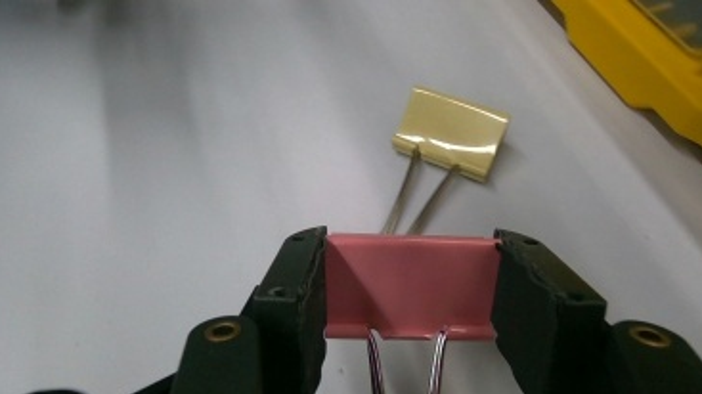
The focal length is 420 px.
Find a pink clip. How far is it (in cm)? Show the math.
Location: (410, 282)
Opposite edges: (410, 336), (412, 237)
Apparent size = sqrt((412 - 410)**2 + (336 - 237)**2) = 99 px
Actual size ~ 2.1 cm
Depth = focal length * actual size / apparent size = 420 * 2.1 / 99 = 8.9 cm
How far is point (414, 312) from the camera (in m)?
0.087
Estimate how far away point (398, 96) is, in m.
0.198
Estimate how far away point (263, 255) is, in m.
0.165
